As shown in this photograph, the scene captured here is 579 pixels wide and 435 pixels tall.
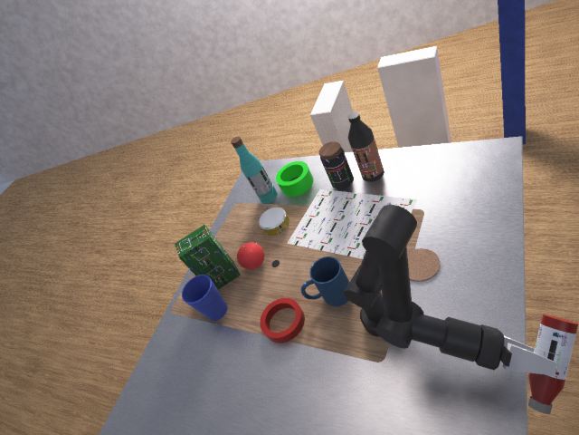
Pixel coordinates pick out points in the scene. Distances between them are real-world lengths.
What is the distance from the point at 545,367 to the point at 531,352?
0.028 m

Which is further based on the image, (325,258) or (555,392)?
(325,258)

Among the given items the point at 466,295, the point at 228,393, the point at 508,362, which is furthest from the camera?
the point at 228,393

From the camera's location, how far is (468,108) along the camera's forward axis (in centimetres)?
256.0

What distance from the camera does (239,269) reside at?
1.155 metres

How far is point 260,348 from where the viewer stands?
95.9 centimetres

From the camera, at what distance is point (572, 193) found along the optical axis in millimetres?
1894

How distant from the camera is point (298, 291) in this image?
1.027 m

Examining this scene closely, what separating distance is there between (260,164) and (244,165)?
1.88 inches

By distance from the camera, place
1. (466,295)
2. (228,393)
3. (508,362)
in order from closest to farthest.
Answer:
(508,362)
(466,295)
(228,393)

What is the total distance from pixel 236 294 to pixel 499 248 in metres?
0.638

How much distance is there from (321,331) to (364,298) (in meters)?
0.203

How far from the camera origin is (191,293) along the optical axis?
104.9 centimetres

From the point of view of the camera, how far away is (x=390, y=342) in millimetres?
704

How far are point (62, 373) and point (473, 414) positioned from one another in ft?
7.745

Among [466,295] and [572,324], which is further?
[466,295]

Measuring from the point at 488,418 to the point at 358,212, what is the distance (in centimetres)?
57.1

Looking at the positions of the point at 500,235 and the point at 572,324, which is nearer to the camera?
the point at 572,324

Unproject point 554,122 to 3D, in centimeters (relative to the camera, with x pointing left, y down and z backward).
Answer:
(-140.3, -50.1, -221.8)

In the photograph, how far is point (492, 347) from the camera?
0.633m

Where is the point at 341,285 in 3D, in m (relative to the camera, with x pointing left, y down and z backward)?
(-0.114, 0.149, -0.914)

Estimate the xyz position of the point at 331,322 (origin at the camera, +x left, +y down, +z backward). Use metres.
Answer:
(-0.094, 0.233, -0.933)

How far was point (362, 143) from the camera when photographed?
1095 millimetres
